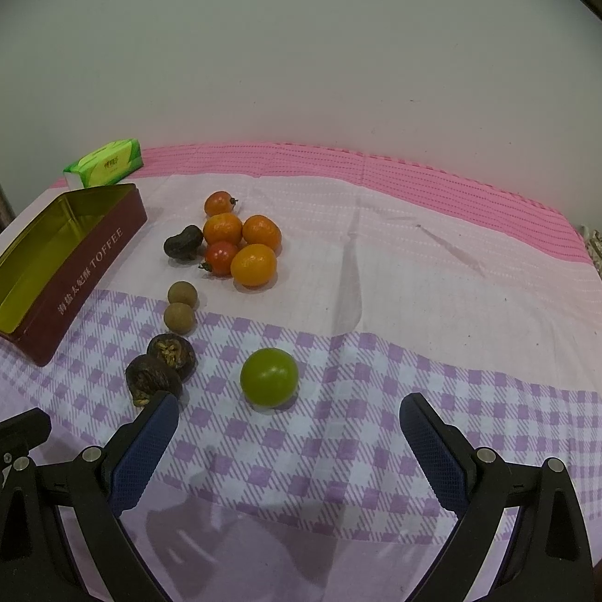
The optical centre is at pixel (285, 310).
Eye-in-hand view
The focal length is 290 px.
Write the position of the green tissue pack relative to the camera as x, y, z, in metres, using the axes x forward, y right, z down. (0.378, -0.316, -0.258)
